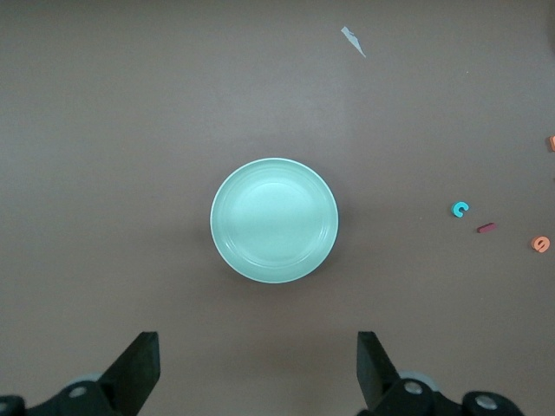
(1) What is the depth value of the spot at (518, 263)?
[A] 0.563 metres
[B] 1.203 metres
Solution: A
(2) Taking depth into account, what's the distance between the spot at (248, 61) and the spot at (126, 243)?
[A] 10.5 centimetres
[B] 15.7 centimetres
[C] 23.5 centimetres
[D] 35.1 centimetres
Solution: D
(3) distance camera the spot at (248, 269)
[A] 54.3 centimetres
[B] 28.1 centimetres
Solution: A
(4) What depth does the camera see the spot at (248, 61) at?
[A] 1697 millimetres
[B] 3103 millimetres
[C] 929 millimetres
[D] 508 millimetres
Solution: D
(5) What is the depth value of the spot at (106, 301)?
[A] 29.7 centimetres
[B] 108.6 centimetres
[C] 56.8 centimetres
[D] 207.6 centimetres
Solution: C
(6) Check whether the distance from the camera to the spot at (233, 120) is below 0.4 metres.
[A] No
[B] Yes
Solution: A
